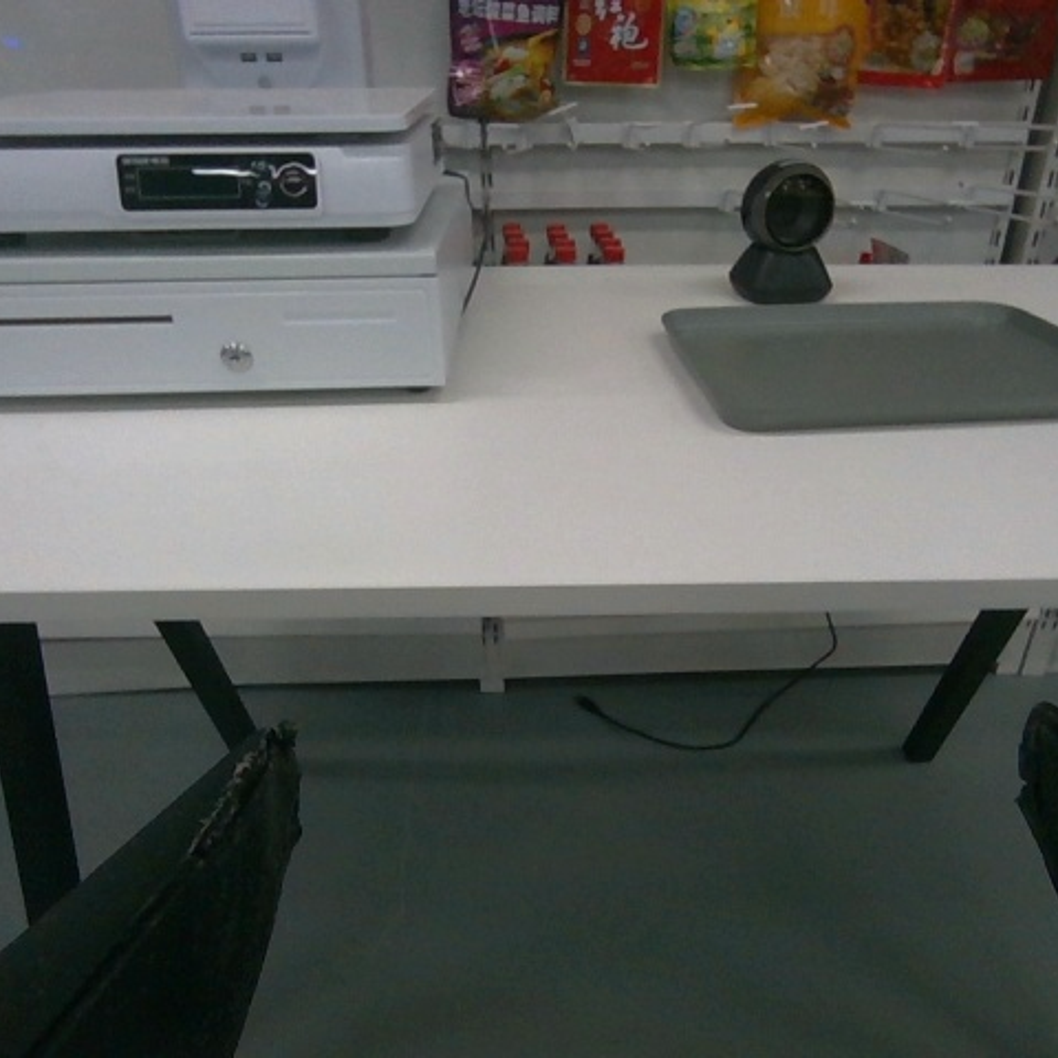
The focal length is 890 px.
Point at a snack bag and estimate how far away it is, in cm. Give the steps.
Pixel: (503, 42)
Edge pixels: (451, 58), (554, 61)
Apparent size = sqrt((554 - 451)^2 + (61 - 58)^2) = 103 px
True size: about 16.0 cm
Distance from the camera = focal length * true size / apparent size = 890 * 16.0 / 103 = 138.3 cm
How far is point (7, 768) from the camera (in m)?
0.725
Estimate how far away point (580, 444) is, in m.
0.601
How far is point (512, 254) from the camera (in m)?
1.263
